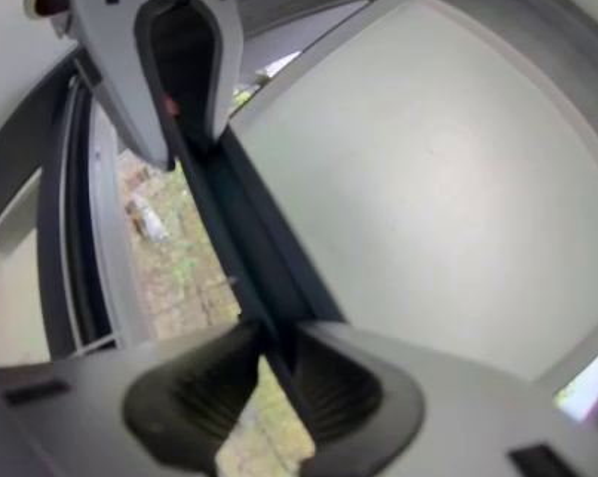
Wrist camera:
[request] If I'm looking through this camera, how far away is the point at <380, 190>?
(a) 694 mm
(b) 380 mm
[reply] (b) 380 mm
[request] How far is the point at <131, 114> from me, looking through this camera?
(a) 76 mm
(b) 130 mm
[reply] (a) 76 mm
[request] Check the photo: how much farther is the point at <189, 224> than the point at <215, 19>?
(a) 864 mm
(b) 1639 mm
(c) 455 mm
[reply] (b) 1639 mm
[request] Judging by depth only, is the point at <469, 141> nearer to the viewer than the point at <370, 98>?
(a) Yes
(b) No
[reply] (a) Yes
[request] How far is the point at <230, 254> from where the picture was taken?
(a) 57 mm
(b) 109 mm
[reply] (b) 109 mm
